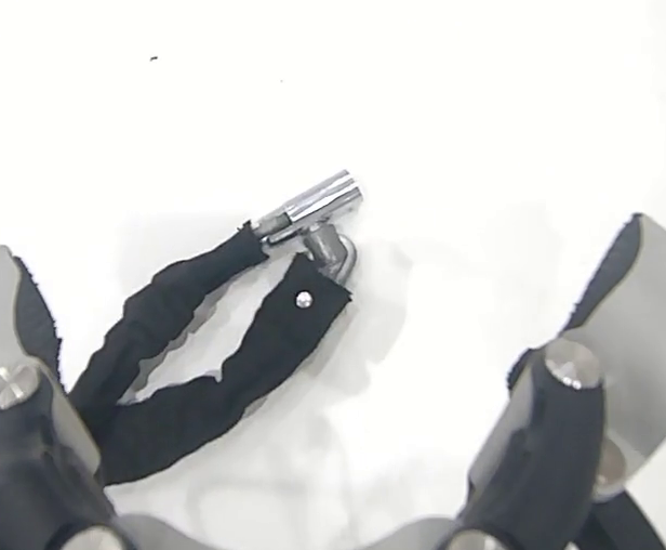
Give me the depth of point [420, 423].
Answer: 24.8 centimeters
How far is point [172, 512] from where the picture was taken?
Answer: 24.2 centimeters
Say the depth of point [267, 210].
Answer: 25.6 centimeters
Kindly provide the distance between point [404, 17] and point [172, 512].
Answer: 27.0 centimeters
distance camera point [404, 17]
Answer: 26.5 centimeters
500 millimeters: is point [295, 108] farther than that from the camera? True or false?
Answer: false
